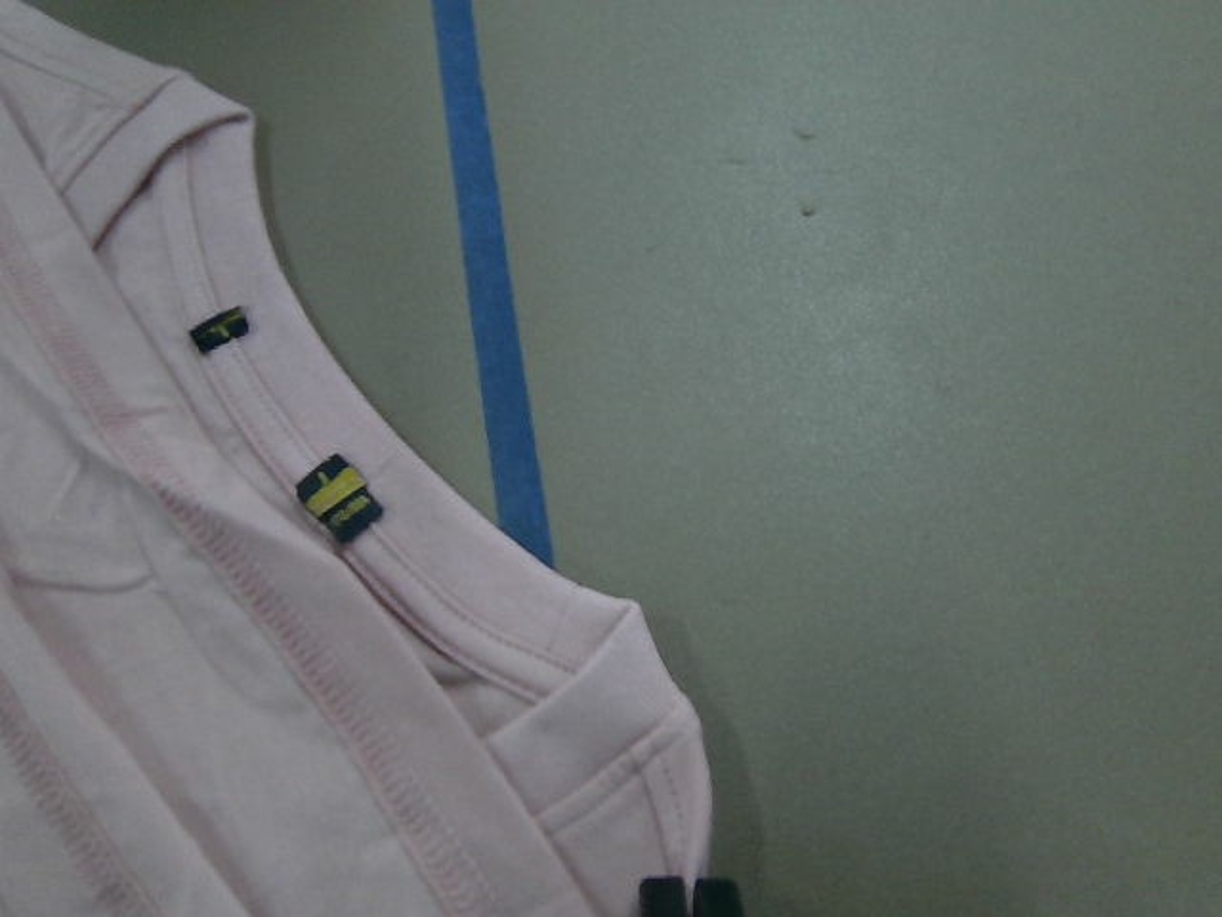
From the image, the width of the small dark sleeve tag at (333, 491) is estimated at 0.012 metres.
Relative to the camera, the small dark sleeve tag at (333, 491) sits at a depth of 0.182 metres.
